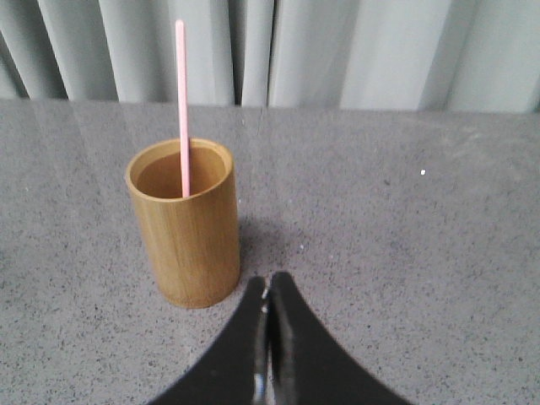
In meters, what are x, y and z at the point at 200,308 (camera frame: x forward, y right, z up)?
(0.367, -0.059, -0.102)

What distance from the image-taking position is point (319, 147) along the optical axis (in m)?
0.57

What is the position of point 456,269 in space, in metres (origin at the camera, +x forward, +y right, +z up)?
(0.402, 0.181, -0.074)

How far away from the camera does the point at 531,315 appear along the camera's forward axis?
36.3cm

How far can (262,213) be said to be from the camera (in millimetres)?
465

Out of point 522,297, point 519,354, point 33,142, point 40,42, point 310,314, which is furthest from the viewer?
point 40,42

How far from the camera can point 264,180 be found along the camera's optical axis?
0.51 metres

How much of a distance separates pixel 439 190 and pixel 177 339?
13.38 inches

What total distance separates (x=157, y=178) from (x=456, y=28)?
48.6 centimetres

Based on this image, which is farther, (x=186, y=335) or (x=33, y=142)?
(x=33, y=142)

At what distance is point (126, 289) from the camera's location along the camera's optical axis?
15.08 inches

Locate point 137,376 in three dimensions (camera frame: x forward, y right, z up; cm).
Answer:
(32.1, -9.9, -14.1)

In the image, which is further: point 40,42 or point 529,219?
point 40,42

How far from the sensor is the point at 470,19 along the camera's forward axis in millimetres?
598

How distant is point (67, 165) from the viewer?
1.747 ft

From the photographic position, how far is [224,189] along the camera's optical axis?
0.30m

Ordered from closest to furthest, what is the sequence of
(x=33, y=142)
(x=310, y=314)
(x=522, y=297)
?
1. (x=310, y=314)
2. (x=522, y=297)
3. (x=33, y=142)

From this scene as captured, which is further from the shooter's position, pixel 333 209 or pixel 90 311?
pixel 333 209

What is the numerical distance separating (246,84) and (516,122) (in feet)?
1.33

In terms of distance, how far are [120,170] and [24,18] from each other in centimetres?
30.3

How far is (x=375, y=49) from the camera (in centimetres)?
62.6

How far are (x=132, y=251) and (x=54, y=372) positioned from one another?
0.13 meters

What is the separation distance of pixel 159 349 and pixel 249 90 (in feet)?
1.40
